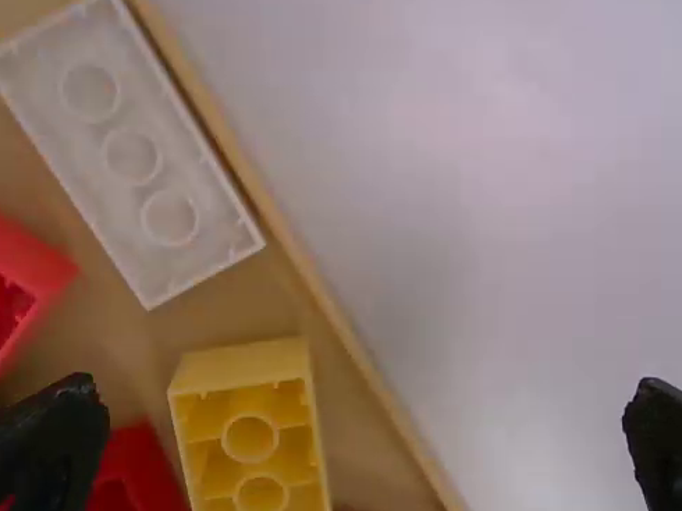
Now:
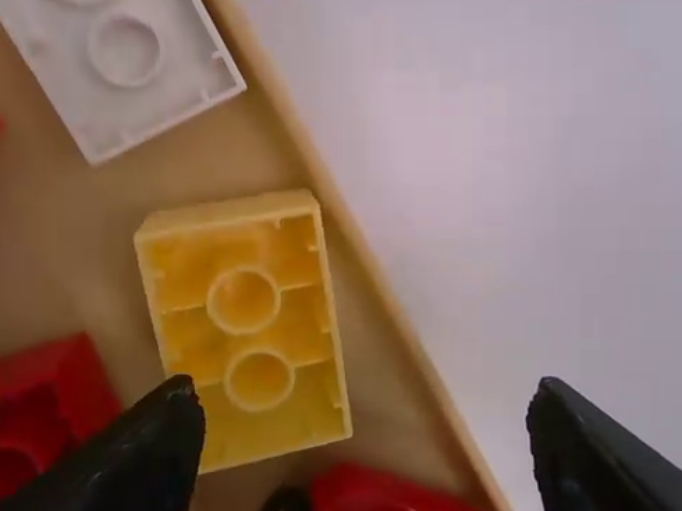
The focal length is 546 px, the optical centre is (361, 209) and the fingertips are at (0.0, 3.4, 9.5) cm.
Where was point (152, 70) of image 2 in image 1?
[190, 233]
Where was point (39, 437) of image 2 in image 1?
out of view
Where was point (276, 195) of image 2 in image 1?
[282, 346]
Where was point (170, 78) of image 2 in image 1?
[204, 239]
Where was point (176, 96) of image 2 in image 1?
[209, 253]
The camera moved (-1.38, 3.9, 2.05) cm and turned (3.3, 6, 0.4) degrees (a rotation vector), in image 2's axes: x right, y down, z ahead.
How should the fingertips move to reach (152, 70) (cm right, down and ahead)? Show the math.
In image 1: (190, 233)
Lens distortion: small
Corrected for the turn = (190, 233) rotated by (-3.3, -6, -0.4) degrees = (124, 268)
Disparity in y = 268 − 70 = 198 px
Pixels from centre = 268 − 209 = 59 px
Depth = (focal length × move down − pixels from centre × move ahead) / disparity = (546 × 3.9 − 59 × 2.05) / 198 = (2129.4 − 120.95) / 198 = 2008.45 / 198 = 10.1 cm
Right of the camera = (x − centre x) × depth / focal length = (152 − 361) × 10.1 / 546 = -3.9 cm
Down from the camera = (y − centre y) × depth / focal length = (70 − 209) × 10.1 / 546 = -2.6 cm
From the fingertips = (right, down, depth) − fingertips = (-3.9, -2.6, 10.1) − (0.0, 3.4, 9.5) = (-3.9, -6.0, 0.6) cm
Between the fingers? no
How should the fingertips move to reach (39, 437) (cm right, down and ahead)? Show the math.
In image 1: out of view, so can't triangulate
Estimated depth ≈ 9.6 cm
Right of the camera = (x − centre x) × depth / focal length = (39 − 361) × 9.6 / 546 = -5.7 cm
Down from the camera = (y − centre y) × depth / focal length = (437 − 209) × 9.6 / 546 = 4.0 cm
From the fingertips = (right, down, depth) − fingertips = (-5.7, 4.0, 9.6) − (0.0, 3.4, 9.5) = (-5.7, 0.6, 0.1) cm
Between the fingers? no
